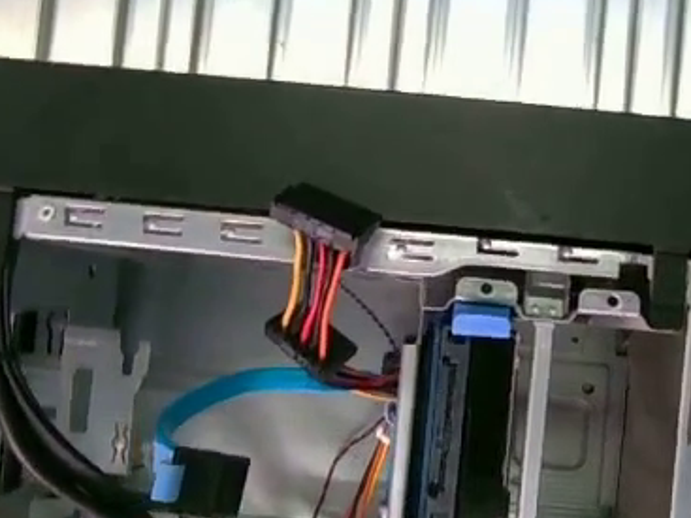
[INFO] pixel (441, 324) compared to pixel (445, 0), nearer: pixel (441, 324)
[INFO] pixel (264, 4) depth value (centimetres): 39.2
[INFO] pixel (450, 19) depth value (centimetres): 38.0
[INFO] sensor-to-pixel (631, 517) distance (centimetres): 30.8
